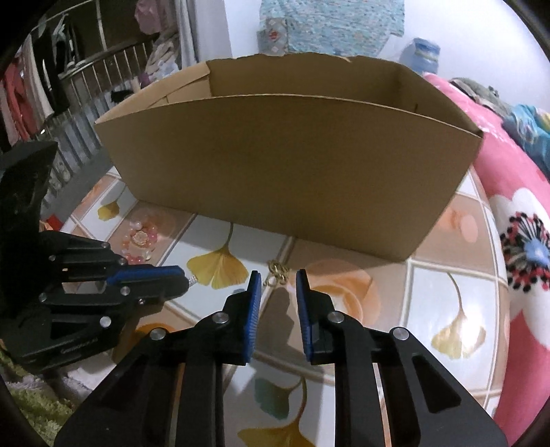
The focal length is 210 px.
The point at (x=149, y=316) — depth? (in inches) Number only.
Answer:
5.1
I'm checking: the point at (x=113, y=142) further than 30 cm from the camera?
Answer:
No
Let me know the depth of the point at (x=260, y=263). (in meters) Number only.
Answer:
0.154
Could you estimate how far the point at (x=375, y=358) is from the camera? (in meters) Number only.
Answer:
0.062
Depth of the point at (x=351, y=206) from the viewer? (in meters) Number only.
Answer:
0.117
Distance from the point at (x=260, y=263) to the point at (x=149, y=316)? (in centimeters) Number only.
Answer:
10.0
